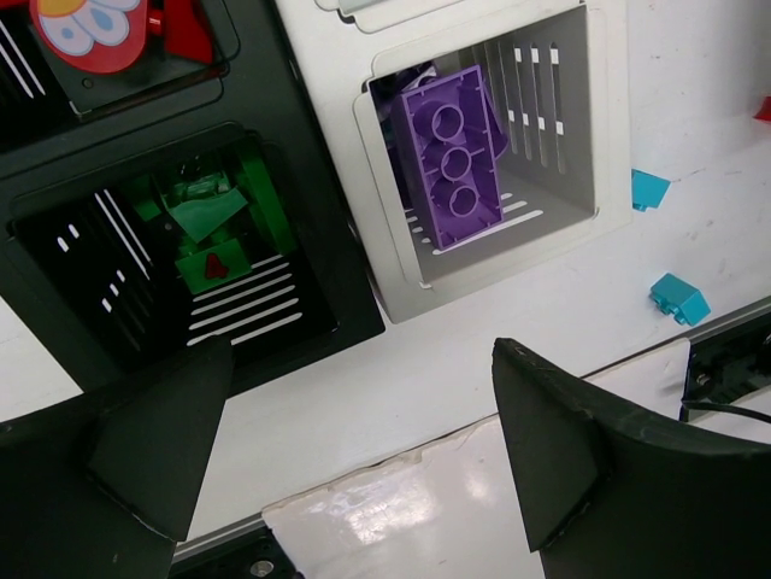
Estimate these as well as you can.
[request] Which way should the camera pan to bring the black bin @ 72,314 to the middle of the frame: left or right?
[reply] left
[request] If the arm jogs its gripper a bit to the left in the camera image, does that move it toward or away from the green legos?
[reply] toward
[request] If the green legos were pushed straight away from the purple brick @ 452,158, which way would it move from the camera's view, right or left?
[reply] left
